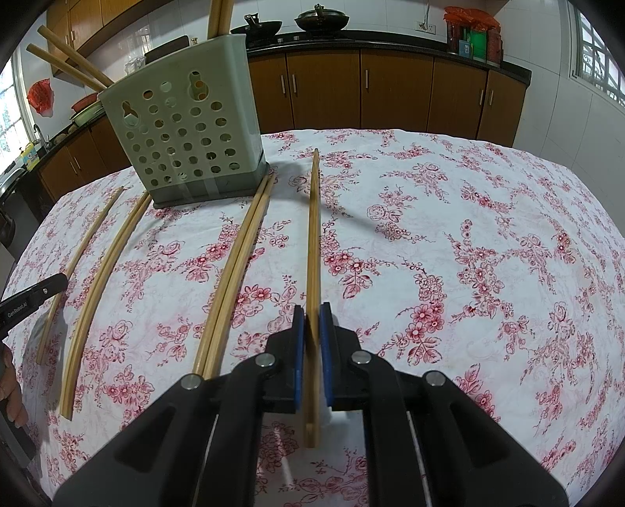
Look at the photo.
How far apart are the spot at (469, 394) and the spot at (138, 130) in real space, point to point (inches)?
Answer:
Roughly 11.9in in a straight line.
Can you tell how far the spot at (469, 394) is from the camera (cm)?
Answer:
Roughly 9.1cm from the viewpoint.
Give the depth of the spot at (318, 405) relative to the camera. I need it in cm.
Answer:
I'd estimate 9.9cm.
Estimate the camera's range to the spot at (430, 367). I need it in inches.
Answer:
The spot at (430, 367) sits about 4.2in away.
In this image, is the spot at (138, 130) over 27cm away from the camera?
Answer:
No.
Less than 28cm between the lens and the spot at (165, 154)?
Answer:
Yes.
